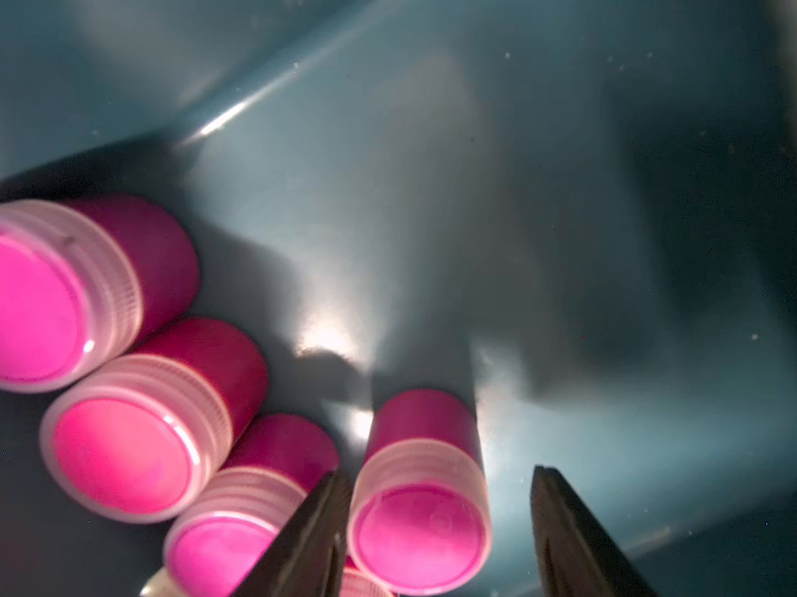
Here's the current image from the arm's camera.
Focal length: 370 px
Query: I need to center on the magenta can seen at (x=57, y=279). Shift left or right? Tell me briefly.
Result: For the magenta can seen at (x=57, y=279), it's left.
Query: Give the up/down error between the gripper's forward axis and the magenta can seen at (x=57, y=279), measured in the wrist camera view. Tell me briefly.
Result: It's 5.0 cm up.
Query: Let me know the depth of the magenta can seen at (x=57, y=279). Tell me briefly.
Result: The camera is 8.7 cm from the magenta can seen at (x=57, y=279).
